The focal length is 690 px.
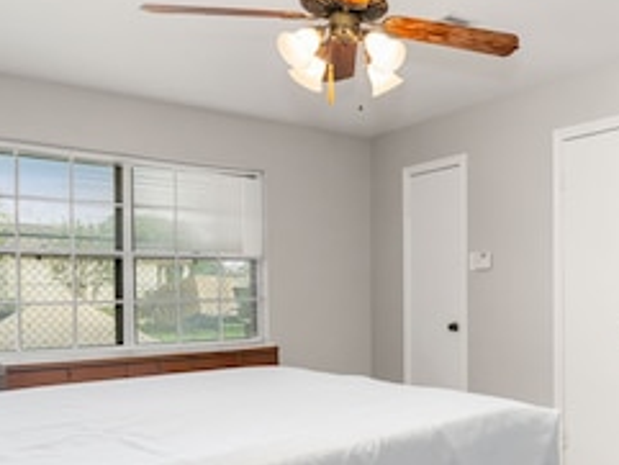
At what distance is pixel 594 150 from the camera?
367 cm

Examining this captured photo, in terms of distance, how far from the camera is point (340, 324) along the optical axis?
547 centimetres

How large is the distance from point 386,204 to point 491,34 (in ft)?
10.0

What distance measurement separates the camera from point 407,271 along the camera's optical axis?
17.1ft

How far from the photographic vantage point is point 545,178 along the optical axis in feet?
13.1

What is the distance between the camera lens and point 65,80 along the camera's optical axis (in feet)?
15.4

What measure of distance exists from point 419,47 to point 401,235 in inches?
71.1

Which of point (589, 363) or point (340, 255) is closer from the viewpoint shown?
point (589, 363)

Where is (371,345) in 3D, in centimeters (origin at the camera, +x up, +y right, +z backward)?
(-92, 53, -559)

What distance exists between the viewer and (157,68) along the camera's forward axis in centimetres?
432

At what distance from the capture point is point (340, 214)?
5533 millimetres

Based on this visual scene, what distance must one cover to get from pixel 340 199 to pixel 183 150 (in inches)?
46.0

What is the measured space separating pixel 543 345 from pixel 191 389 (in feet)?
6.94

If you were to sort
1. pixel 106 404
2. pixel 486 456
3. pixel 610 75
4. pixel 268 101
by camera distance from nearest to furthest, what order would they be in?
1. pixel 486 456
2. pixel 106 404
3. pixel 610 75
4. pixel 268 101

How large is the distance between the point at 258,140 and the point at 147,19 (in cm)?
173

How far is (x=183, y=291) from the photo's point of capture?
5.12 m

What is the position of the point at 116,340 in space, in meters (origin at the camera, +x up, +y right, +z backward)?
(-0.72, -1.14, -4.91)

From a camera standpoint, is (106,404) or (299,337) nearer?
(106,404)

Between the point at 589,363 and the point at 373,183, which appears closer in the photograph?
the point at 589,363

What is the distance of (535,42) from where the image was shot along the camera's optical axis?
11.2 feet

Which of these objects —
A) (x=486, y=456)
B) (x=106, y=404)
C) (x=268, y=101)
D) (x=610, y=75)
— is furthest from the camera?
(x=268, y=101)

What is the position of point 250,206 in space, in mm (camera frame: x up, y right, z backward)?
(160, -343, -5289)

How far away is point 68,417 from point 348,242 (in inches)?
133
